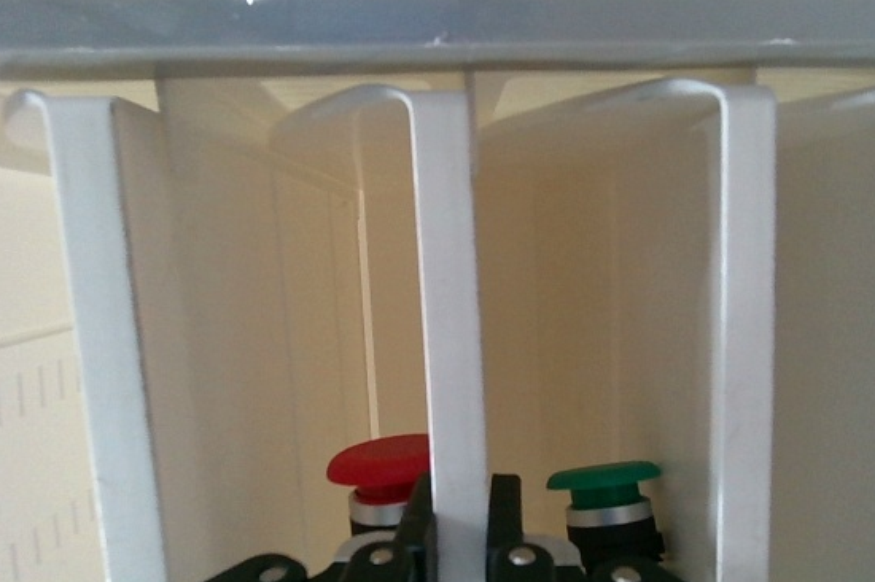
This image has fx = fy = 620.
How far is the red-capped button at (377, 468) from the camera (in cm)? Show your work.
Real size ~ 1.9 cm
Edge pixels: (377, 439), (377, 503)
Apparent size = 503 - 439 = 64 px
Distance from the camera = focal length * real size / apparent size = 620 * 1.9 / 64 = 18.4 cm
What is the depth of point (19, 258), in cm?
18.6
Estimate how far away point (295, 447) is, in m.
0.222
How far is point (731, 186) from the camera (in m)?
0.133
